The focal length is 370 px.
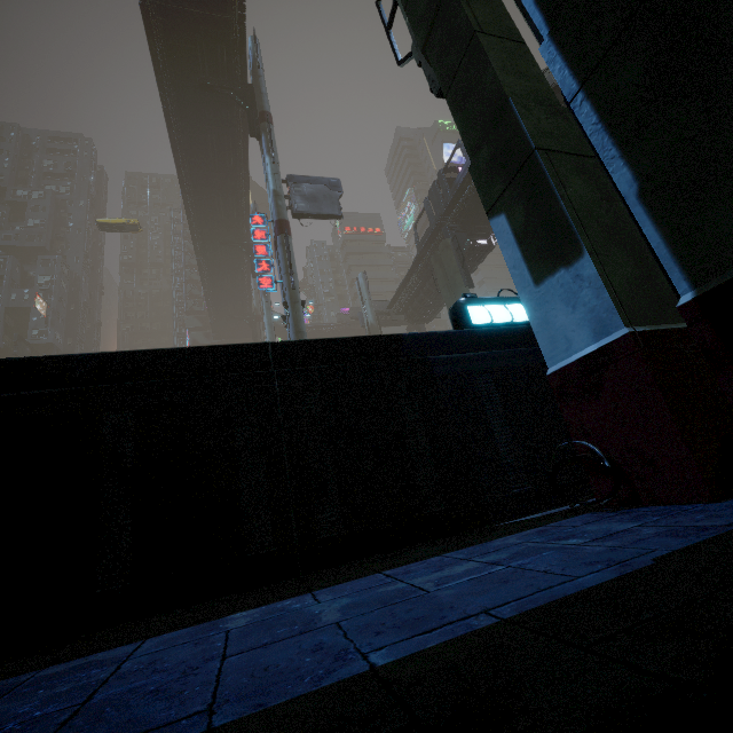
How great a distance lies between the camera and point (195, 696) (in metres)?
1.04

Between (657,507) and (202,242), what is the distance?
43.3m

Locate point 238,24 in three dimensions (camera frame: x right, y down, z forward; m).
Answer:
(-8.09, -21.66, 23.22)

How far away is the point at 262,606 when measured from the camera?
2.01 m

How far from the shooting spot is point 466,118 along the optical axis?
159 inches

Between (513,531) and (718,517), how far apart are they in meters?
1.18

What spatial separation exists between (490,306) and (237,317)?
5216cm

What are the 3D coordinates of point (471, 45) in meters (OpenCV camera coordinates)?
(1.11, -3.39, 3.87)

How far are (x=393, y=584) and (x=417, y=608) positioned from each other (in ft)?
1.66

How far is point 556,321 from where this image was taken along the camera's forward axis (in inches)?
121

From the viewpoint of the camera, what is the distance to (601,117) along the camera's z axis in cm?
257

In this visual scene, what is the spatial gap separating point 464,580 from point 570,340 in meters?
2.14

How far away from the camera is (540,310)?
3.24 meters

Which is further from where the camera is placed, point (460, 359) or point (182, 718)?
point (460, 359)

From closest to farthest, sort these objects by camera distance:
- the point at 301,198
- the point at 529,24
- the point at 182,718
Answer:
1. the point at 182,718
2. the point at 529,24
3. the point at 301,198

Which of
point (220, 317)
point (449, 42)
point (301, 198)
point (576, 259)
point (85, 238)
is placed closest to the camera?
point (576, 259)

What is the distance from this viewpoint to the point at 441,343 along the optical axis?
4.02 m

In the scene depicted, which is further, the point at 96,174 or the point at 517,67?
the point at 96,174

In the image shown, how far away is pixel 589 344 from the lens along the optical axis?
281 centimetres

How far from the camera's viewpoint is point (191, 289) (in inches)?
2288

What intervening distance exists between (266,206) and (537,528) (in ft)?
279

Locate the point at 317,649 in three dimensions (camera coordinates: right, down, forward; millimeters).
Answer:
(-158, 920, 1189)

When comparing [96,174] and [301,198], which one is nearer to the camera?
[301,198]
